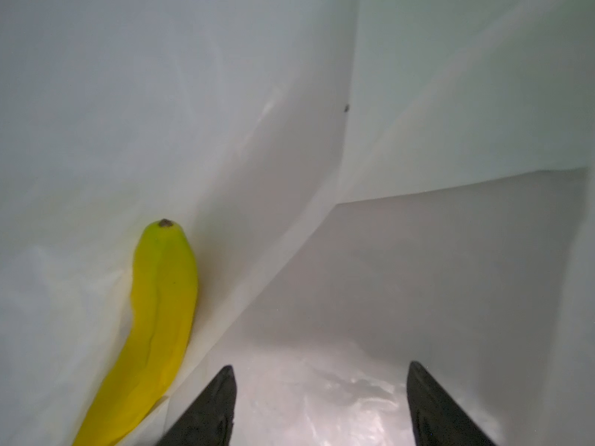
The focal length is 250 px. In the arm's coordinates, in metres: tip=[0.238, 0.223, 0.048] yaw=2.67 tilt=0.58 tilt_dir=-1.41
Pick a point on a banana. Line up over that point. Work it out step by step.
Banana: pixel (164, 288)
Going straight down, the gripper lands at: (339, 337)
Offset right in the image ≈ -0.103 m
Offset up in the image ≈ 0.018 m
Image right, in the arm's axes = (cos(yaw), sin(yaw)) = (cos(2.67), sin(2.67)) = (-0.891, 0.454)
Image up, in the arm's axes = (-sin(yaw), cos(yaw)) = (-0.454, -0.891)
Move = offset right × image right + offset up × image up = -0.103 × (-0.891, 0.454) + 0.018 × (-0.454, -0.891) = (0.084, -0.063) m
New position = tip + move = (0.238, 0.223) + (0.084, -0.063) = (0.322, 0.160) m
Distance to move = √(0.084² + (-0.063)²) = 0.105 m
Lined up before moving (within 0.02 m)? 0.105 ≥ 0.02, so no
